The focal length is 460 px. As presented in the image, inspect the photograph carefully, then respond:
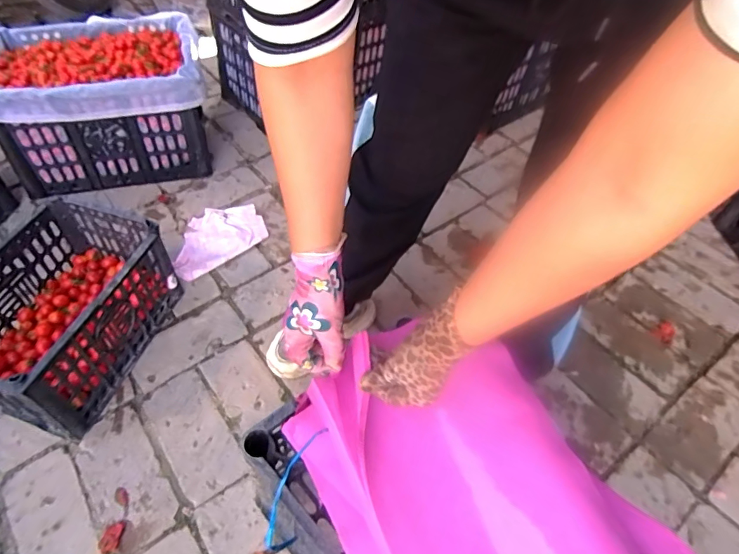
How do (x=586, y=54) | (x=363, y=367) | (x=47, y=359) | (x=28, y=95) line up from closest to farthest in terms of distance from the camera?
(x=586, y=54) < (x=363, y=367) < (x=47, y=359) < (x=28, y=95)

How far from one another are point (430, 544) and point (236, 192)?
0.992 meters

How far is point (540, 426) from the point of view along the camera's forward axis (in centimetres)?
51.2

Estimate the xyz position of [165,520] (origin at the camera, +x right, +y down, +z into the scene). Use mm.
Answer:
(-325, 387, 697)

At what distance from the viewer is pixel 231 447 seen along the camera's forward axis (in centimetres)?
78.0

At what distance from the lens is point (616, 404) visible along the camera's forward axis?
924 mm

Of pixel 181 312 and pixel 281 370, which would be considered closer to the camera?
pixel 281 370

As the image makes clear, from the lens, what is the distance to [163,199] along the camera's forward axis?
1146 mm

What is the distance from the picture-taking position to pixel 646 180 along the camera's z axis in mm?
255

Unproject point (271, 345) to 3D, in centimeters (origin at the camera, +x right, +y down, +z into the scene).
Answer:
(-19.5, 13.5, 88.1)

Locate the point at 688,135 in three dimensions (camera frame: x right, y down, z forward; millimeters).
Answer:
(149, -67, 229)

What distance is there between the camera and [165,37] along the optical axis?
113.9 cm

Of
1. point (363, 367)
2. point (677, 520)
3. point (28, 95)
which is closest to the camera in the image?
point (363, 367)

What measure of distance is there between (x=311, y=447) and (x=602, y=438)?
623 millimetres

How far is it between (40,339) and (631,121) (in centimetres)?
91.7

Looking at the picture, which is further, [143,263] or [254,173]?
[254,173]

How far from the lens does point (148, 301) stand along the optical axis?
865 millimetres

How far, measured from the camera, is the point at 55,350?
631mm

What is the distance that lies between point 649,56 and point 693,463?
0.870 metres

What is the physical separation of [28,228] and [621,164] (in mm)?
933

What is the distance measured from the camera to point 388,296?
1038mm

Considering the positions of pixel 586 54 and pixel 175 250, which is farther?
pixel 175 250

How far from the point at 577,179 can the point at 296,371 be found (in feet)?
2.176
